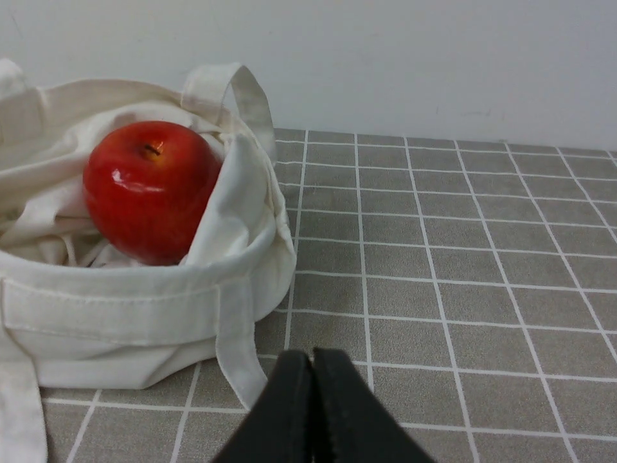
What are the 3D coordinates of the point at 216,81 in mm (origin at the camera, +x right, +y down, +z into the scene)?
(-54, -89, 344)

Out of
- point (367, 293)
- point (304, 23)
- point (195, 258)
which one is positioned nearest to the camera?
point (195, 258)

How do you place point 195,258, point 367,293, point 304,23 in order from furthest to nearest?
point 304,23
point 367,293
point 195,258

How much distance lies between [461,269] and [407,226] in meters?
0.058

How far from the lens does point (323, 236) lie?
437 millimetres

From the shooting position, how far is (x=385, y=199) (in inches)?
19.20

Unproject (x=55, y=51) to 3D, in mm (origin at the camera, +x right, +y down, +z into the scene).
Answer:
(-236, -168, 538)

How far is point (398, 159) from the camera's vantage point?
54.3 centimetres

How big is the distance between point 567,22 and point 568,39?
15mm

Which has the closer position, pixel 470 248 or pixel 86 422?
pixel 86 422

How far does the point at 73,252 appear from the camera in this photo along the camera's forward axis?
344 millimetres

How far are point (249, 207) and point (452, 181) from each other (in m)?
0.270

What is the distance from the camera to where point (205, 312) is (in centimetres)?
28.0

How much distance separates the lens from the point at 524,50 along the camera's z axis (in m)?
0.532

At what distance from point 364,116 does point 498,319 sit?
267 mm

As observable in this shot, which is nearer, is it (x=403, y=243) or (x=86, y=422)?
(x=86, y=422)

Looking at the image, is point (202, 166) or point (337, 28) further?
point (337, 28)

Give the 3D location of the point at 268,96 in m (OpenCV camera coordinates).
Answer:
(-0.038, -0.130, 0.564)

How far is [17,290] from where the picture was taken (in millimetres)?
255

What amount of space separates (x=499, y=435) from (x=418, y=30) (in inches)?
18.64

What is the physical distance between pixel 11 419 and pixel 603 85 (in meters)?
0.547

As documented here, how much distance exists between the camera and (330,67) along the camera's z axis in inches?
21.36

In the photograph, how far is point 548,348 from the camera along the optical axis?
363mm
